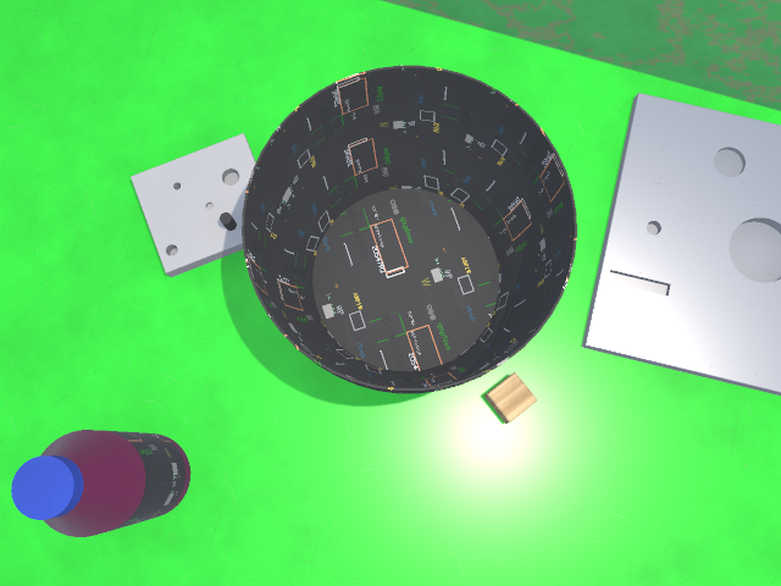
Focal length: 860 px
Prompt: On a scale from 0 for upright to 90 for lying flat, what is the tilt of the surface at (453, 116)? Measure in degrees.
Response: 5

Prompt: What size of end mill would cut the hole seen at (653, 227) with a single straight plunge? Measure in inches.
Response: 0.4

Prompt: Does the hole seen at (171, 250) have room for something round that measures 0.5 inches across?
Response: No.

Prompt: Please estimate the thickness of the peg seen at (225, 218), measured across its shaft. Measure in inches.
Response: 0.3

